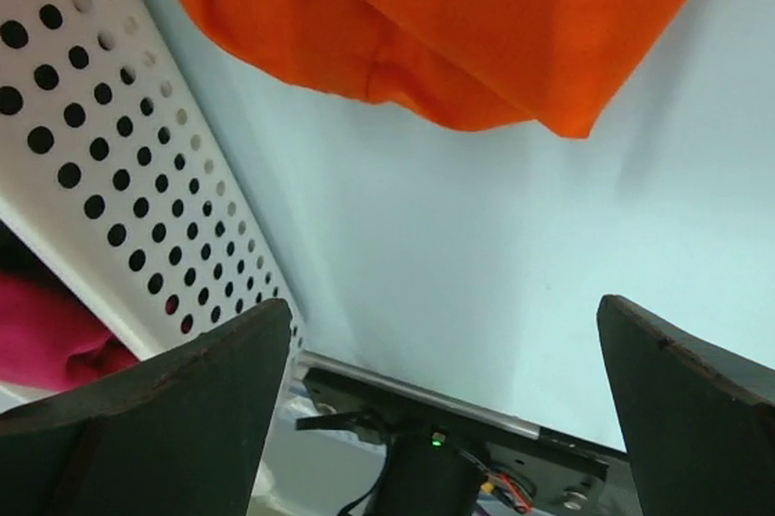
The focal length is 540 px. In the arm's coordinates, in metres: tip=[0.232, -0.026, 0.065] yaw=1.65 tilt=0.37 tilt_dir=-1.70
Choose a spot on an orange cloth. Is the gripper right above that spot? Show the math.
Orange cloth: at (458, 6)
Going straight down, the gripper lands at: (501, 184)
Error right in the image ≈ -0.009 m
Error up in the image ≈ 0.068 m
Image right, in the arm's axes = (cos(yaw), sin(yaw)) = (cos(1.65), sin(1.65)) = (-0.079, 0.997)
Image up, in the arm's axes = (-sin(yaw), cos(yaw)) = (-0.997, -0.079)
Move = error right * image right + error up * image up = -0.009 * (-0.079, 0.997) + 0.068 * (-0.997, -0.079) = (-0.067, -0.014) m
New position = tip + move = (0.232, -0.026) + (-0.067, -0.014) = (0.165, -0.040) m
Distance to move = sqrt((-0.067)^2 + (-0.014)^2) = 0.068 m
Lined up (within 0.02 m)? 0.068 >= 0.02, so no
